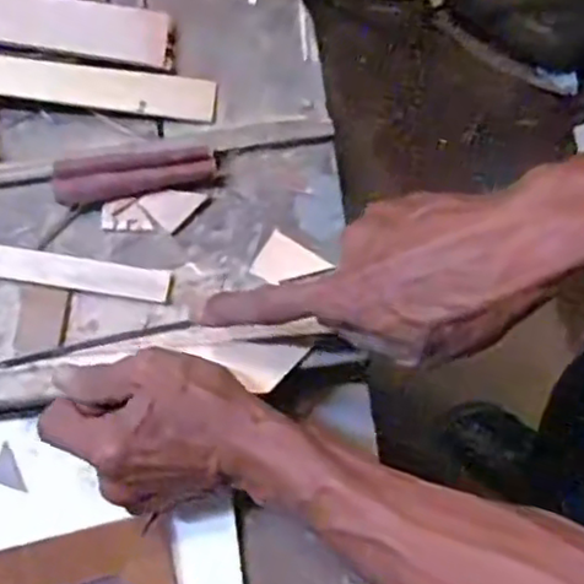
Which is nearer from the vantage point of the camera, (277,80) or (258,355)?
(258,355)

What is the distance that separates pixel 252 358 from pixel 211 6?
25.5 centimetres

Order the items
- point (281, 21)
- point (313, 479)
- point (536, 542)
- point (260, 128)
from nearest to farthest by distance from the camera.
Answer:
point (536, 542)
point (313, 479)
point (260, 128)
point (281, 21)

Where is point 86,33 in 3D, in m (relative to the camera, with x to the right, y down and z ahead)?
(-0.137, -0.171, 0.514)

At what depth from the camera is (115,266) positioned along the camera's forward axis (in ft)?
1.54

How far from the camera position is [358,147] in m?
1.42

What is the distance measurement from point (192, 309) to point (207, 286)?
0.058ft

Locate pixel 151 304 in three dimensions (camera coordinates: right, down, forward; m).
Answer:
(-0.086, 0.008, 0.471)

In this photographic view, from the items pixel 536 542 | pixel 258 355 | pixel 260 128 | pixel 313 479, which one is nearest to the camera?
pixel 536 542

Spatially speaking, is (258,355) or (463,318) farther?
(258,355)

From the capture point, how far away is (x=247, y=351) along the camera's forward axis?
437 millimetres

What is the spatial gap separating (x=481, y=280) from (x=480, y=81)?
3.470 feet

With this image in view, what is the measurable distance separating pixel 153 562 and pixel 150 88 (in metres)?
0.30

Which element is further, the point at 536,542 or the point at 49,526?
the point at 49,526

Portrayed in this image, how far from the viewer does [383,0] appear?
127.8cm

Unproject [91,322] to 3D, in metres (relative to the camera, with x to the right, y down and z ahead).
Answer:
(-0.123, 0.018, 0.473)

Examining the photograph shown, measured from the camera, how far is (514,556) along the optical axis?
0.32 meters

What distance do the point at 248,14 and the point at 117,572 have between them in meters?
0.37

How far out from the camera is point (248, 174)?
0.49m

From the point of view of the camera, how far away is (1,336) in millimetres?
466

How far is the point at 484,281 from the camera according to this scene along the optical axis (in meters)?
0.34

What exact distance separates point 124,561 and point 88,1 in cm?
36.1

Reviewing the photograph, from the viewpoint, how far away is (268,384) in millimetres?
433
